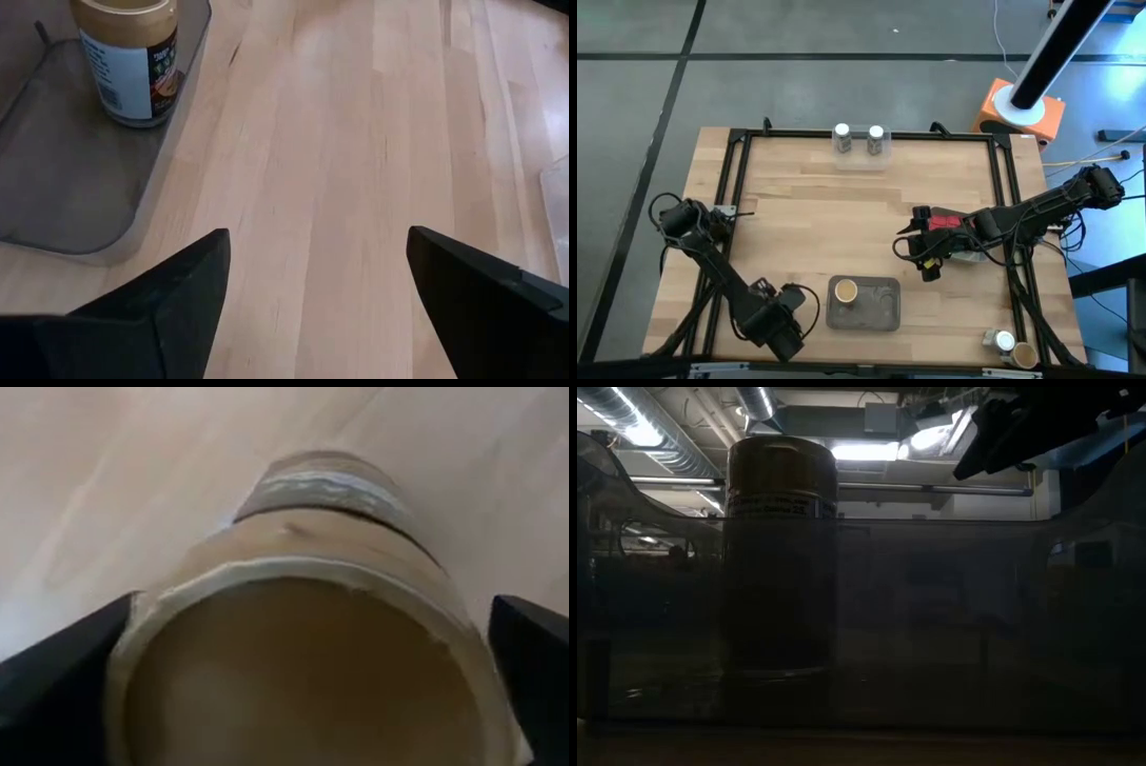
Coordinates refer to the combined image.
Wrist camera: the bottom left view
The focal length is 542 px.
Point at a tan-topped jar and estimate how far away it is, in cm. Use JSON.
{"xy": [303, 703], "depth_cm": 7.8}
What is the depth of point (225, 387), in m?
0.173
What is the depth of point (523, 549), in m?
0.174
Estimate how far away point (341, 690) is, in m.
0.077
